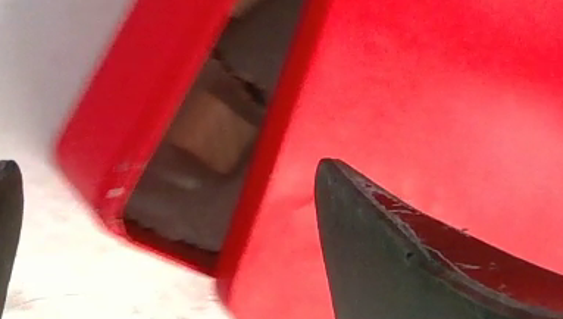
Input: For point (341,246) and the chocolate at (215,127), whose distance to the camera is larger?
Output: The chocolate at (215,127).
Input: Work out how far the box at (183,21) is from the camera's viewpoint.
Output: 19 centimeters.
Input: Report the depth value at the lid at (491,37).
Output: 24 centimeters.
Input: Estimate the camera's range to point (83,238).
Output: 25 centimeters.
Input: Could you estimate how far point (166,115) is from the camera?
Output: 18 centimeters.
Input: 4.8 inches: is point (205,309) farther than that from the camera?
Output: Yes.
